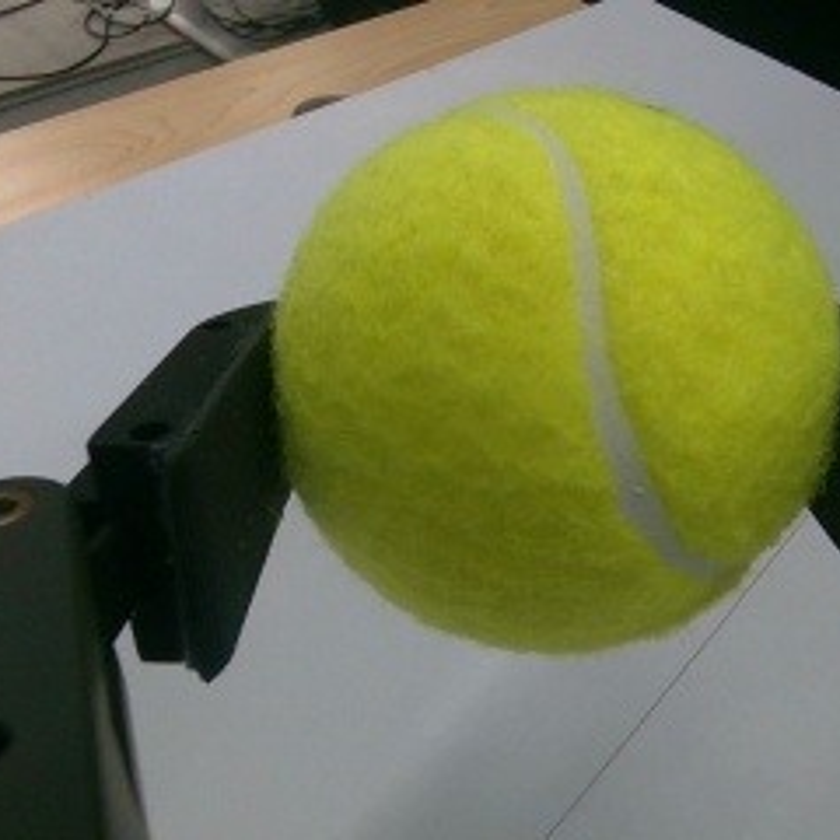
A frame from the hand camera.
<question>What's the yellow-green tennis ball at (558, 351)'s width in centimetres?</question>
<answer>5.1 centimetres.</answer>
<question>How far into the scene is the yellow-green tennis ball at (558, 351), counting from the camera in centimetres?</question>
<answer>5.8 centimetres.</answer>
